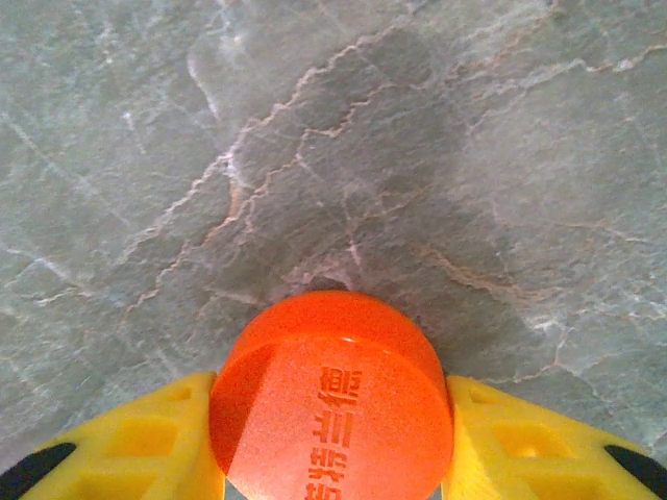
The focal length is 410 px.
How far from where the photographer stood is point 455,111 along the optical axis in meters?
0.077

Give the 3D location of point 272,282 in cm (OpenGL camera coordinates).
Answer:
(-1.5, -0.8, -9.3)

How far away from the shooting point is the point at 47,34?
0.265 feet

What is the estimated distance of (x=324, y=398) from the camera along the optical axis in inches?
2.97

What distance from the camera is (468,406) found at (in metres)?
0.075

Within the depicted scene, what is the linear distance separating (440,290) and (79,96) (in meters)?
0.087

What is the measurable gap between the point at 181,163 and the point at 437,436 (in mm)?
72

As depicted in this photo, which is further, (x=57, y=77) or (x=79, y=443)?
(x=57, y=77)

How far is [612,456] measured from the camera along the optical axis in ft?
0.198

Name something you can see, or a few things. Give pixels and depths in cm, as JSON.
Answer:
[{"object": "orange cap", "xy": [334, 396], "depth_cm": 7.5}]

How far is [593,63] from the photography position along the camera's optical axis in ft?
0.234

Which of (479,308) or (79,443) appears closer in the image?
(79,443)

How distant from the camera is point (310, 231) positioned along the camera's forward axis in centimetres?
8.8

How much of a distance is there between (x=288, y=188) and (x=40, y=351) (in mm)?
84

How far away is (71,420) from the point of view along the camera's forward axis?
0.380 ft

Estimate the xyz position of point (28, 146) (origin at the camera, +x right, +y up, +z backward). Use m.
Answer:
(-0.068, 0.022, -0.089)

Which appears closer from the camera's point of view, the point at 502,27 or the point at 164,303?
the point at 502,27

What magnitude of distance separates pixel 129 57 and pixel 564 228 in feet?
0.307
